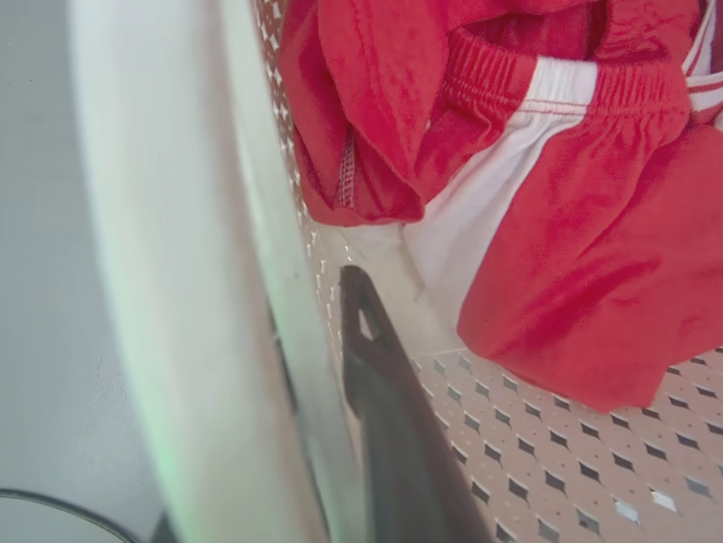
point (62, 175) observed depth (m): 0.400
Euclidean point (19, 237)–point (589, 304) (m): 0.457
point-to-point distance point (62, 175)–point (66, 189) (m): 0.012
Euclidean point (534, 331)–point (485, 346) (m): 0.023
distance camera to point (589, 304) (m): 0.207
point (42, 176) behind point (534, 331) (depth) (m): 0.182
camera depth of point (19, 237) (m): 0.399
